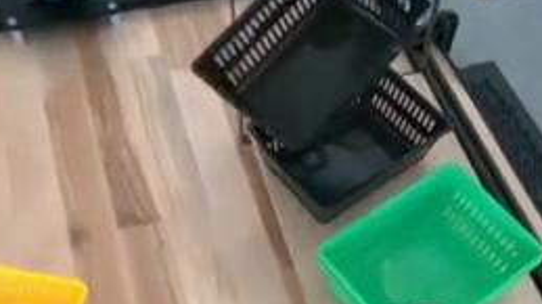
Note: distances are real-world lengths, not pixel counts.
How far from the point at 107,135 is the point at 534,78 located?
1629 mm

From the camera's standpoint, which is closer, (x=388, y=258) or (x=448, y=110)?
(x=388, y=258)

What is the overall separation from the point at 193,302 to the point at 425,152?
25.9 centimetres

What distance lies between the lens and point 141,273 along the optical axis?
2.038 ft

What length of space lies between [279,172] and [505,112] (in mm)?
623

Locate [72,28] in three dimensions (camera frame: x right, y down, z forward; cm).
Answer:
(-22.3, -13.8, 81.4)

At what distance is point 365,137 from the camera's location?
0.669 metres

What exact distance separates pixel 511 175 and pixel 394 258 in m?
0.201

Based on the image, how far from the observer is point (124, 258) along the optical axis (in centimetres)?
63.0

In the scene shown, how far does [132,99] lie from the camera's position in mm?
749

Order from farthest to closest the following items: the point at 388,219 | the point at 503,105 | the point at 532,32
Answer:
the point at 532,32 → the point at 503,105 → the point at 388,219

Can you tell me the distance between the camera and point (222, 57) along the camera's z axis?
570mm

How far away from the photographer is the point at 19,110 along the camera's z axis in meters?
0.737

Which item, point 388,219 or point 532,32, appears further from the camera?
point 532,32

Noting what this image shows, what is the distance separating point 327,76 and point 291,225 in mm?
157

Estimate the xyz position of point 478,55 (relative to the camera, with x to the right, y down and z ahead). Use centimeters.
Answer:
(64.5, -29.7, 207.1)

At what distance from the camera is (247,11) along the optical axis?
564 mm

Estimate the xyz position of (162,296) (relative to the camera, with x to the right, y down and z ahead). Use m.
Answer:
(-0.096, 0.130, 0.607)

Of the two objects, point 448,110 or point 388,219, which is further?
point 448,110

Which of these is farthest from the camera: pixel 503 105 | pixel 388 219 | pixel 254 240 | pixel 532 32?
pixel 532 32

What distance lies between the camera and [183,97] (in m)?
0.753

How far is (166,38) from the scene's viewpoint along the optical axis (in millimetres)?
809

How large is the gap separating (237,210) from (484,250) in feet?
0.786
